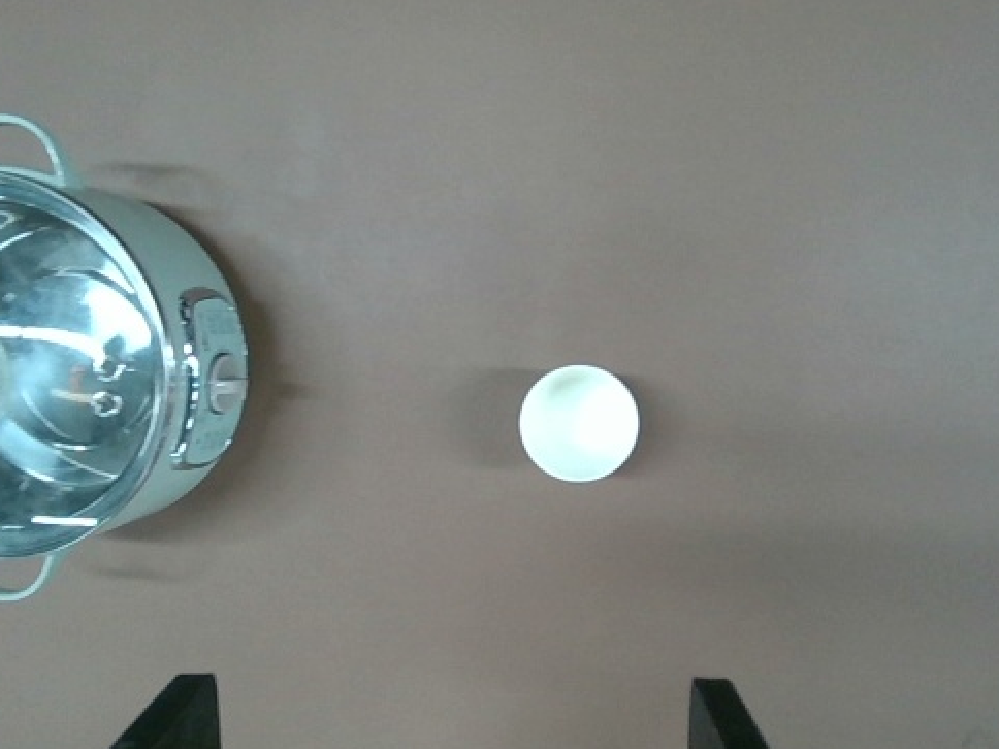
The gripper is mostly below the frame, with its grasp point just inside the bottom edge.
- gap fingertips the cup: 38.9 cm
